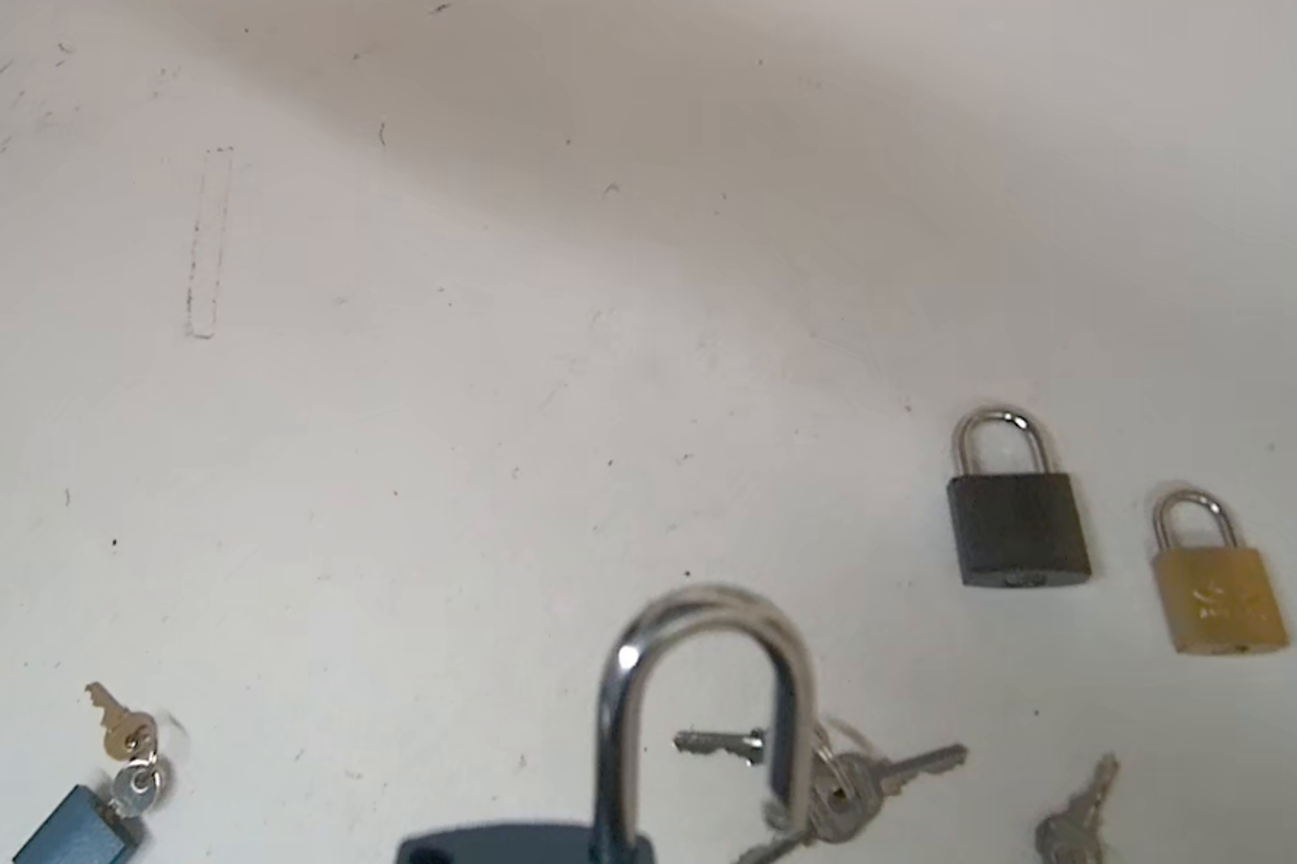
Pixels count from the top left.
> With the camera held level facing south, which way from centre lies the black padlock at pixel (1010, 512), east or west?
1) east
2) west
2
> After the black padlock and the shackle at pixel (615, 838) trade places, the black padlock ends up on which side of where it started in the image, left or right?
1) left
2) right
1
> Suppose a sound pulse were emitted from the camera. Which would it hit sooner, the black padlock or the shackle?
1) the black padlock
2) the shackle
2
> Would the camera flash's light be weaker by the time it reached the black padlock than at the shackle?
1) no
2) yes
2
